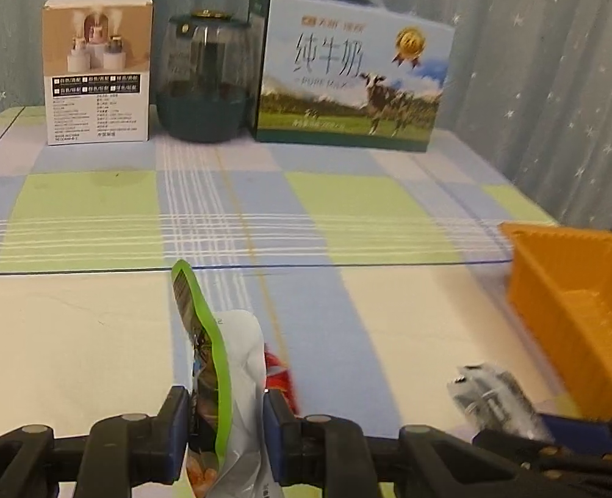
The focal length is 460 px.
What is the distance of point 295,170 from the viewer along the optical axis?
1.811 feet

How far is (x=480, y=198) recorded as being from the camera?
60.1cm

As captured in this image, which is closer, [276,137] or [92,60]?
[92,60]

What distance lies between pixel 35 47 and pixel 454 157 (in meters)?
0.720

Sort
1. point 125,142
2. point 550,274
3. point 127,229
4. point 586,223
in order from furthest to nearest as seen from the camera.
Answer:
point 586,223
point 125,142
point 550,274
point 127,229

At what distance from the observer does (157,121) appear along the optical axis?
61.0 centimetres

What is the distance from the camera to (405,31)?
575mm

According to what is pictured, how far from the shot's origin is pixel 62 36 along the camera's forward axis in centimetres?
44.4

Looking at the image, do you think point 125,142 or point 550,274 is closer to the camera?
point 550,274

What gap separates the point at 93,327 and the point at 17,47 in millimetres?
608

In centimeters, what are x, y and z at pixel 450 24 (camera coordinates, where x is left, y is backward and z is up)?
(-29.3, -77.8, 43.2)

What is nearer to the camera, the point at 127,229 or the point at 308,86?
the point at 127,229

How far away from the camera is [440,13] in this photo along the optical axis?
765 mm

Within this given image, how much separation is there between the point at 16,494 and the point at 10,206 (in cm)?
42.4

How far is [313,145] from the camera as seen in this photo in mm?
632

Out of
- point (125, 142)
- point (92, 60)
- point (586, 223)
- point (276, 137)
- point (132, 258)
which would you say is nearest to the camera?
point (132, 258)

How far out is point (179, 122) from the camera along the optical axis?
1.830ft

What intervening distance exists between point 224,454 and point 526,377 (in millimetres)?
309

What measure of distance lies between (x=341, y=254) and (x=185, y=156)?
0.242 meters

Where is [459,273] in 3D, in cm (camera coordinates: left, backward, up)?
(-15.6, -44.3, -2.2)

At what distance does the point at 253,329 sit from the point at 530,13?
0.976 metres

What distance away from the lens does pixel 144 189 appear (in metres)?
0.456

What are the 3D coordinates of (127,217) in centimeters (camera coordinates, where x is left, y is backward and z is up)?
(16.8, -41.0, 3.2)
